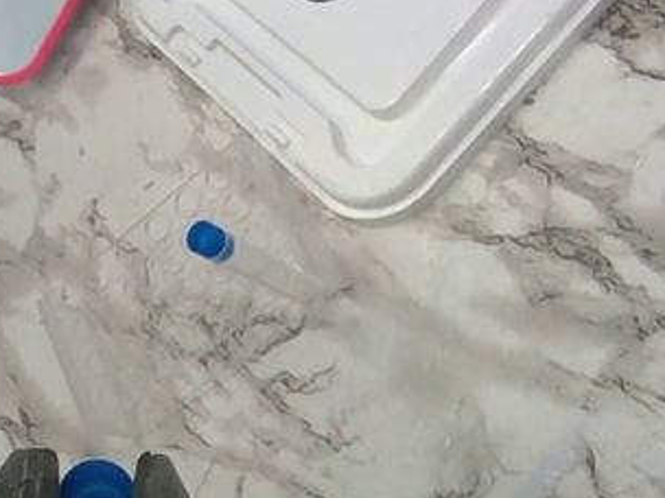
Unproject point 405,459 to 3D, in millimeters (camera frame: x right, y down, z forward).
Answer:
(28, 85, 387)

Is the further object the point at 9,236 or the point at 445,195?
the point at 9,236

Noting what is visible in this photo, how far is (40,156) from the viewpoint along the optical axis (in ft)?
1.717

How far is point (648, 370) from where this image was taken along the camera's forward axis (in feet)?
1.178

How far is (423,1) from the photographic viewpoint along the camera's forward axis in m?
0.422

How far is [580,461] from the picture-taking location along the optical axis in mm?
360

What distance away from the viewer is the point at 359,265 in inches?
16.51

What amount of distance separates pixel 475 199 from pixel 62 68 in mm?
258

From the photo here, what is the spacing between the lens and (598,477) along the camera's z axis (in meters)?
0.356

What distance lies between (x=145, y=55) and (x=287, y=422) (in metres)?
0.215

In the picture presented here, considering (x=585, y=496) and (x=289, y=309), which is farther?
(x=289, y=309)

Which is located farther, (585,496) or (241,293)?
(241,293)

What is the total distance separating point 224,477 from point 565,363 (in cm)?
15.3

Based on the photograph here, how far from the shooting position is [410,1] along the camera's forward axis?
42.5 centimetres

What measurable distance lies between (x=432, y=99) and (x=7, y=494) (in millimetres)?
325

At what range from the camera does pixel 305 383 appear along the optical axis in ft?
1.364

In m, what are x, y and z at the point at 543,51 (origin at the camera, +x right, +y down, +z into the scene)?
(0.078, -0.075, 0.398)

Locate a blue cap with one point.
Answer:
(211, 243)
